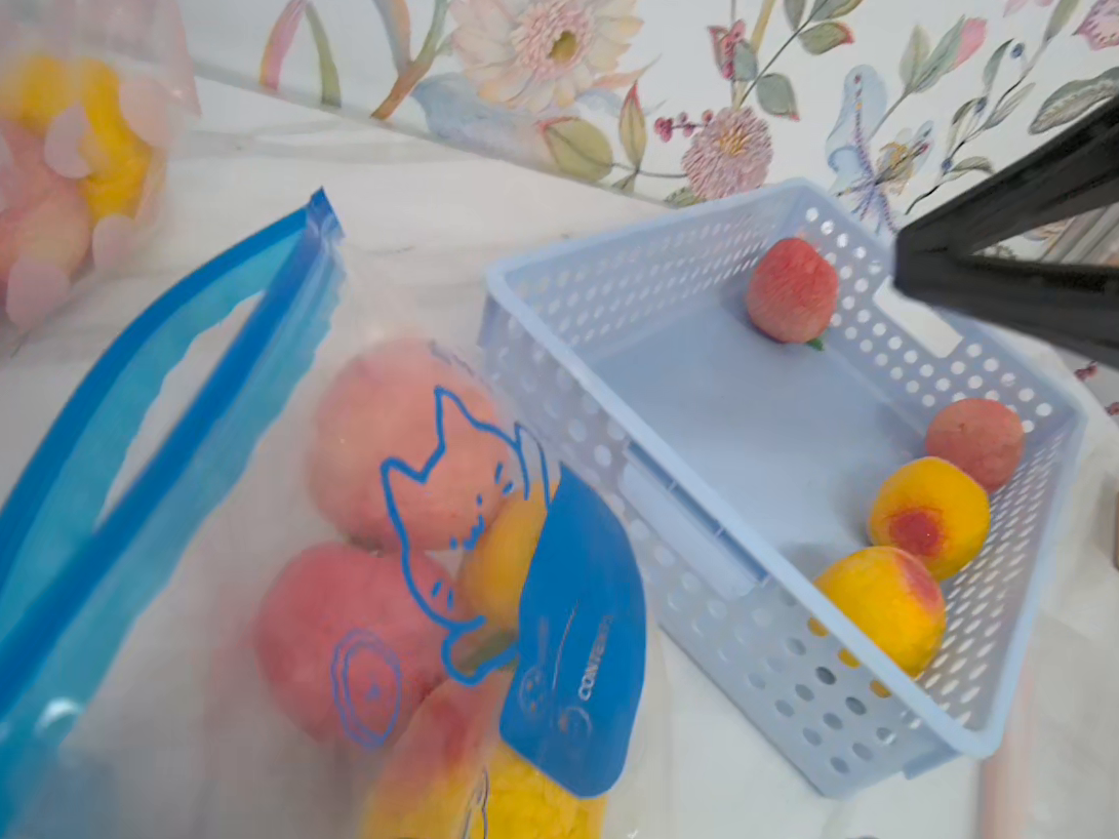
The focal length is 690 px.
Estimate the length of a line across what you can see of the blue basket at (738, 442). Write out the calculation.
True size ≈ 25.6 cm
Opposite edges: (602, 236), (1017, 673)
Apparent size = √((1017 - 602)² + (673 - 236)²) = 603 px
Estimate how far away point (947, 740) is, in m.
0.23
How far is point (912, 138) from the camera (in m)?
0.67
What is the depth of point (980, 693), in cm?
25.9
